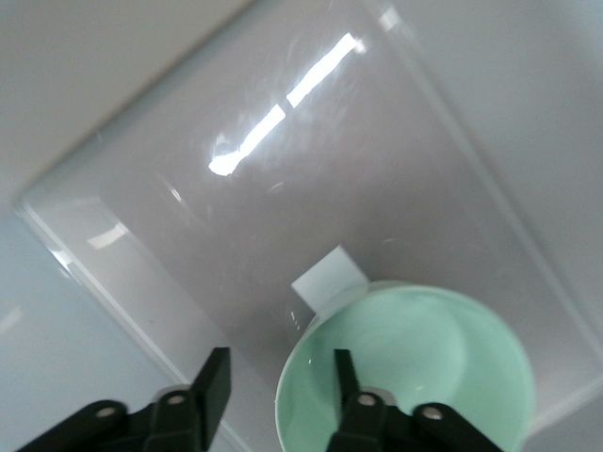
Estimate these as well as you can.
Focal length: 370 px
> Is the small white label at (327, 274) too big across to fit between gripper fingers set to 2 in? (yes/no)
no
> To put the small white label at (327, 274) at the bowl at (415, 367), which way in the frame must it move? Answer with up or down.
down
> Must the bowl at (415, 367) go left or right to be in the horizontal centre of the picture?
left
